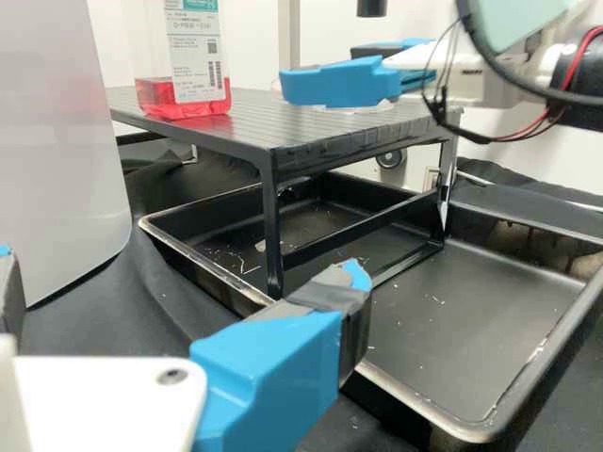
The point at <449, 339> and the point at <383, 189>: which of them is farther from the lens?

the point at <383, 189>

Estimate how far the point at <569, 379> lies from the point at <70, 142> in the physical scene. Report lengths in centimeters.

43.1 centimeters

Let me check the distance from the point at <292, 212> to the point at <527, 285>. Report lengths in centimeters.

29.0 centimeters

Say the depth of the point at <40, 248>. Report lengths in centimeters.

37.0 centimeters

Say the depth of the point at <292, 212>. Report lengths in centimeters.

56.5 centimeters

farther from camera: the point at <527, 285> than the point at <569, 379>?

yes

